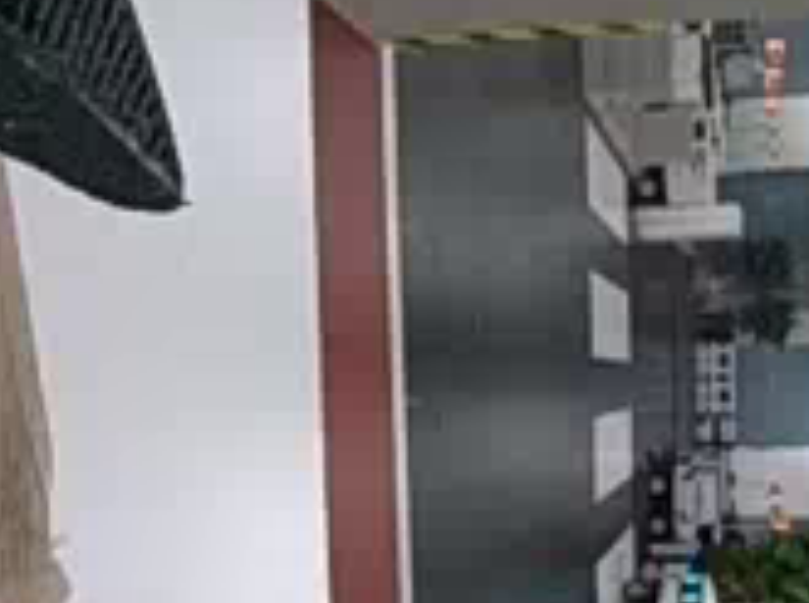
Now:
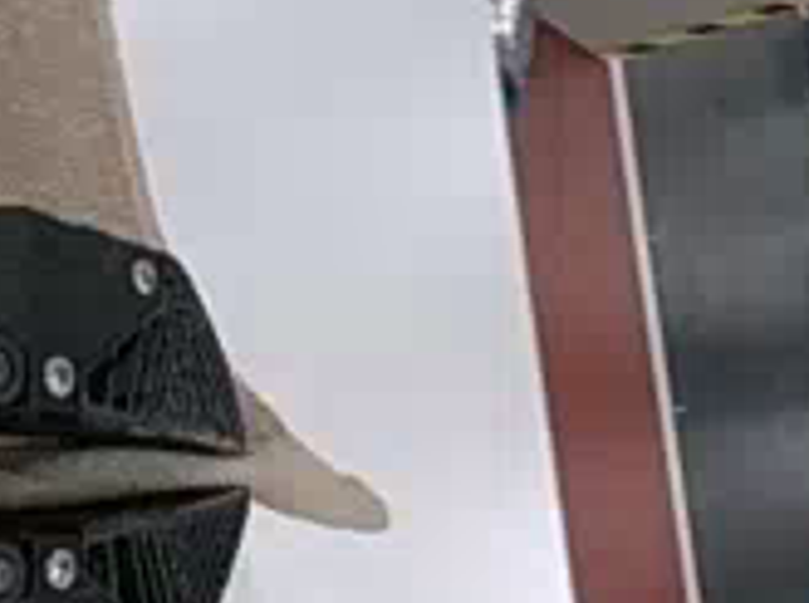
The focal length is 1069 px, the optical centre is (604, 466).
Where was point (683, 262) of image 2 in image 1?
[433, 252]
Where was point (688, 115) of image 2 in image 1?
[454, 106]
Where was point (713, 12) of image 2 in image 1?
[492, 22]
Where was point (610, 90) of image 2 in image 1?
[380, 75]
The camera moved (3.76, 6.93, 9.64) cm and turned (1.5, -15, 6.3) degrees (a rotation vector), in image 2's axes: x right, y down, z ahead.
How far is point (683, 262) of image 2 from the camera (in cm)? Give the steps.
Same point in image 1: (433, 252)
Lens distortion: small
With the camera's turn undone = (433, 252) rotated by (-1.5, 15, -6.3) degrees = (694, 287)
Shift in y = 287 - 262 = 25 px
Pixels from centre = 287 - 466 = -179 px
Depth = (focal length * move down - pixels from centre * move ahead) / shift = (1069 * 6.93 - (-179) * 9.64) / 25 = (7408.17 - (-1725.56)) / 25 = 9133.73 / 25 = 365.3 cm
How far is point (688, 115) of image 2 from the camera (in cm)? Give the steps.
Same point in image 1: (454, 106)
Lens distortion: small
With the camera's turn undone = (454, 106) rotated by (-1.5, 15, -6.3) degrees = (698, 142)
Shift in y = 142 - 115 = 27 px
Pixels from centre = 142 - 466 = -324 px
Depth = (focal length * move down - pixels from centre * move ahead) / shift = (1069 * 6.93 - (-324) * 9.64) / 27 = (7408.17 - (-3123.36)) / 27 = 10531.53 / 27 = 390.1 cm
